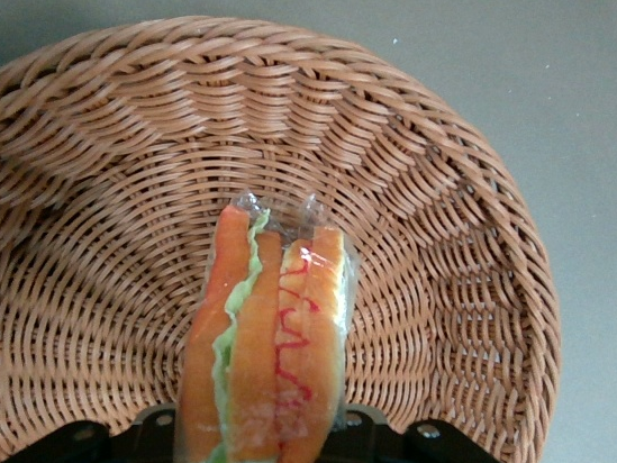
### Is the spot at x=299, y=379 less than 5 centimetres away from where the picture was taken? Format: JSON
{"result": false}

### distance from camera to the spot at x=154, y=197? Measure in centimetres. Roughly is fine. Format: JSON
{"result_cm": 19}

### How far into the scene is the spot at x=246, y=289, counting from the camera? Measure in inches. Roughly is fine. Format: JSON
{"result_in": 5}

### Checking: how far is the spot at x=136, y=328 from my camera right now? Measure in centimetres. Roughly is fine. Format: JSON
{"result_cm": 20}

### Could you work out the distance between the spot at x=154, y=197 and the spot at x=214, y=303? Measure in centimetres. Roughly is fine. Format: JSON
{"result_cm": 9}

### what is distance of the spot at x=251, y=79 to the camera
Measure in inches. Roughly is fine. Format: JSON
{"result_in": 7}

